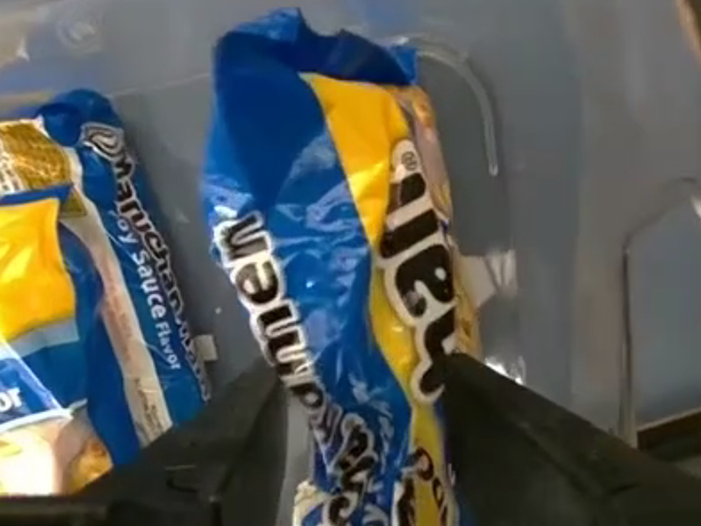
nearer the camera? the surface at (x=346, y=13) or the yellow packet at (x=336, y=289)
The yellow packet at (x=336, y=289), by the look of it.
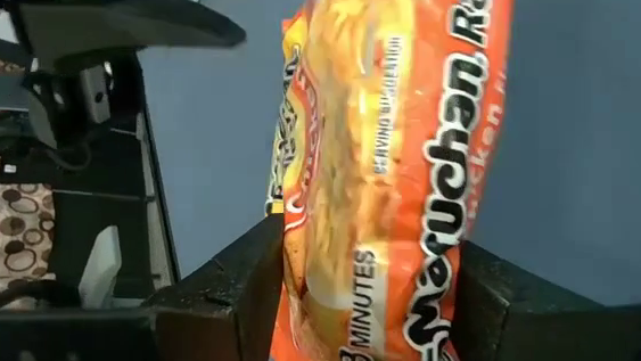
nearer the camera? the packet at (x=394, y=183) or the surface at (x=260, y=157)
The packet at (x=394, y=183), by the look of it.
